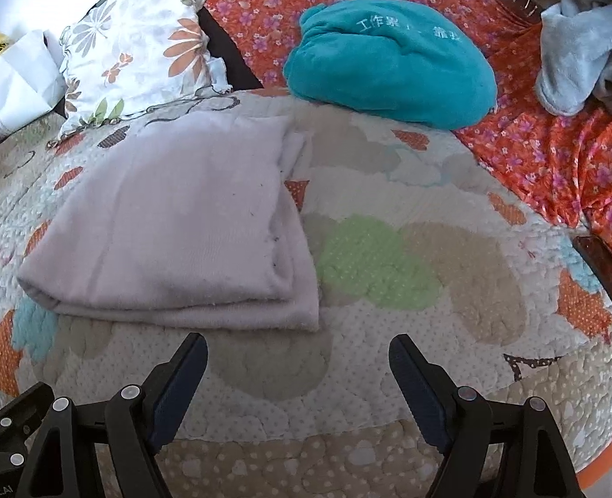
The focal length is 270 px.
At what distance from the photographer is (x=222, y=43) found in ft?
1.482

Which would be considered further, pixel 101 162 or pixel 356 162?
pixel 356 162

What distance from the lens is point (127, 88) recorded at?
397mm

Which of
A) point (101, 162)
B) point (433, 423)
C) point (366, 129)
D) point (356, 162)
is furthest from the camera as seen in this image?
point (366, 129)

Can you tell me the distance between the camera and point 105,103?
0.401 meters

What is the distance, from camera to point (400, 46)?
12.26 inches

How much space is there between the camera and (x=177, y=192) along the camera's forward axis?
0.611ft

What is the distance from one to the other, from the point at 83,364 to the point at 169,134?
0.798 feet

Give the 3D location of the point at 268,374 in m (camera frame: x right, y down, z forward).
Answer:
(-0.020, 0.067, 0.134)

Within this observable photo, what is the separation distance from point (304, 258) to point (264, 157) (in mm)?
107

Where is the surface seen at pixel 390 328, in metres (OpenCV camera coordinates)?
(0.051, 0.047, 0.153)

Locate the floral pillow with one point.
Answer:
(139,46)

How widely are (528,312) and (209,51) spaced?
0.682 metres

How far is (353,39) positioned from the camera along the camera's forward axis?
327 mm

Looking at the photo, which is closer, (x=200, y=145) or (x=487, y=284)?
(x=487, y=284)

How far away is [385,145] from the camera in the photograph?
32.8cm

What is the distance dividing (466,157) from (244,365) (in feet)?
1.270

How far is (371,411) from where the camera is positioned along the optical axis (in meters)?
0.121
